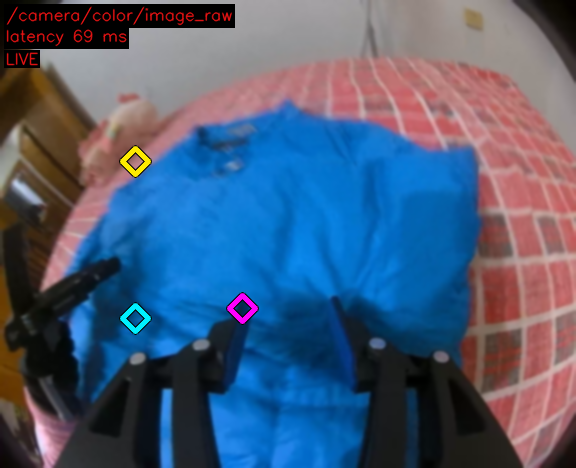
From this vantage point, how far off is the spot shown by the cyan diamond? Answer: about 0.171 metres
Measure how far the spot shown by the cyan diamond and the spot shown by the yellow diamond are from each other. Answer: about 0.467 metres
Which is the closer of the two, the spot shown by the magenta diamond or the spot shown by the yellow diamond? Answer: the spot shown by the magenta diamond
